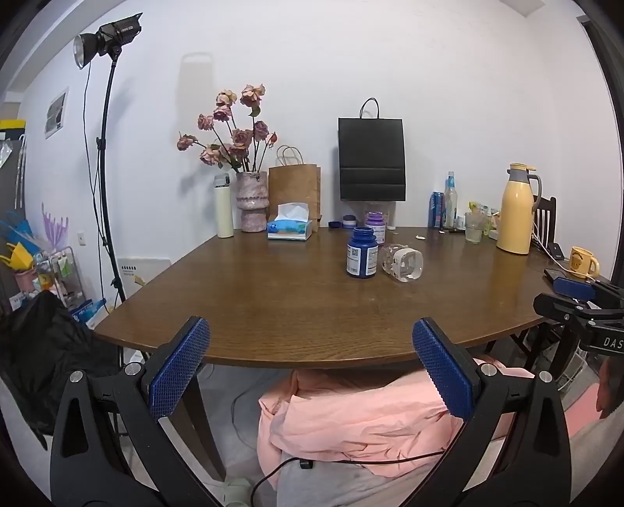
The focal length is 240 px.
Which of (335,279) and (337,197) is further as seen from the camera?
(337,197)

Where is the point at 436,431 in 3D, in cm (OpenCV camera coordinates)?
(15.9, 22.9, 20.5)

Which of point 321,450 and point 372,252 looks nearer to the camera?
point 321,450

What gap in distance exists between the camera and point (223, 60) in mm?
809

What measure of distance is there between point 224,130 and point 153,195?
48.9cm

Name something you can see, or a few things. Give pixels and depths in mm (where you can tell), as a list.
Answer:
- clear glass cup [403,262]
- dark blue bottle [362,252]: 474 mm
- brown wooden table [273,304]: 394 mm

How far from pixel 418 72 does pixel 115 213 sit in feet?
5.67

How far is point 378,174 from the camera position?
0.85 metres

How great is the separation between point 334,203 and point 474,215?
57.8 centimetres

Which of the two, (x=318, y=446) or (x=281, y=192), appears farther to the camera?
(x=281, y=192)

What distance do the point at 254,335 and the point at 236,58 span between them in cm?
114.4

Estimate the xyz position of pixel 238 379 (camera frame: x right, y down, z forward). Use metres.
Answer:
(-0.371, 0.671, 1.069)

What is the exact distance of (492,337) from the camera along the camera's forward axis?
26.7 cm

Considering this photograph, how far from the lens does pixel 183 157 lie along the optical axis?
94.6cm

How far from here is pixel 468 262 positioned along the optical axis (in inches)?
21.94

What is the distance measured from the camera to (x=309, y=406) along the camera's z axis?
0.26 m

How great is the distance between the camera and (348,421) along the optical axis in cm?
22.7

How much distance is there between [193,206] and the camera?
1014mm
